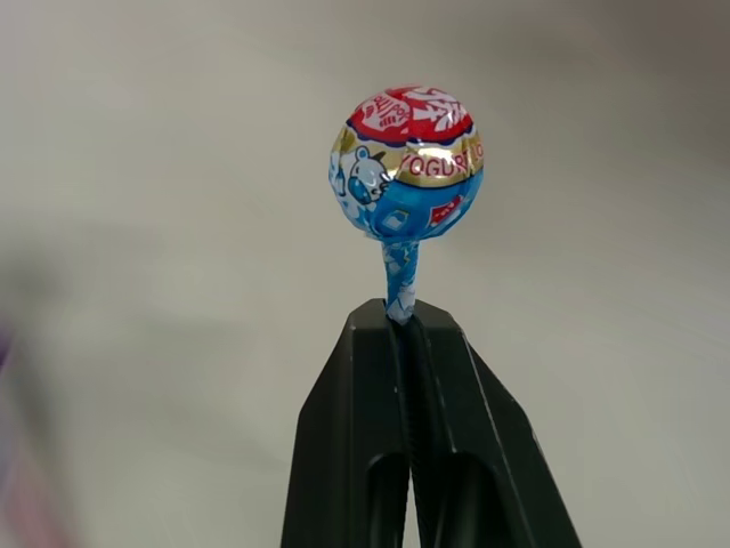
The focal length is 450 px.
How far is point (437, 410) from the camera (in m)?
0.06
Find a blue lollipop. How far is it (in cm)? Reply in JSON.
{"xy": [407, 156], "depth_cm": 7.2}
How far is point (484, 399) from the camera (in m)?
0.07
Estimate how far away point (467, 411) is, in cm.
6.4
